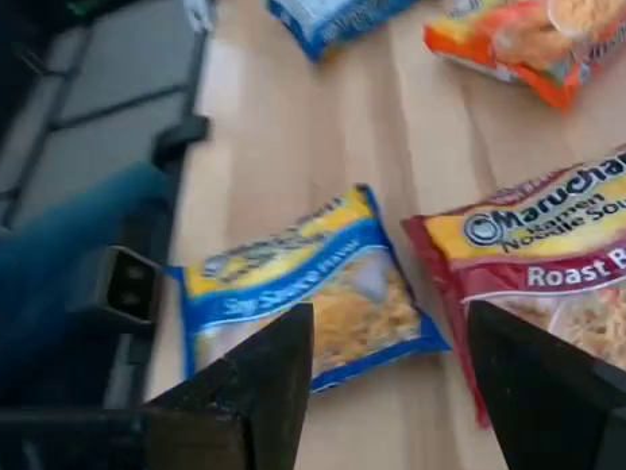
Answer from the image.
(1) Does the yellow-blue packet at (x=298, y=288) lie left or right of the jaws?
Solution: Left.
(2) Could you tell me how far to the left or right the red Roast Beef packet at (x=595, y=255) is from the fingers? A rough figure will do.
Solution: Right 10 cm.
(3) Distance from the jaw tips to the yellow-blue packet at (x=298, y=288) along the approach axis? A rough figure will do.
Solution: 10 cm.
